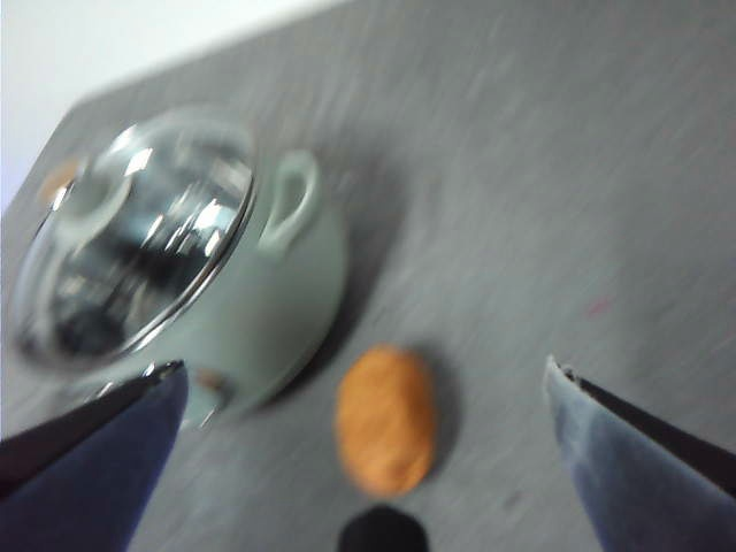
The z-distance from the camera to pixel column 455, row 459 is 331 mm.
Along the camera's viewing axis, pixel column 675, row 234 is 333 mm out.
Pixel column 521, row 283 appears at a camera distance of 368 mm.
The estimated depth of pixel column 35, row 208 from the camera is 842 mm.
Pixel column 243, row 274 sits 329 mm from the camera.
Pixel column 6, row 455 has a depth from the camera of 81 mm.
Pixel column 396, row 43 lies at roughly 588 mm from the camera.
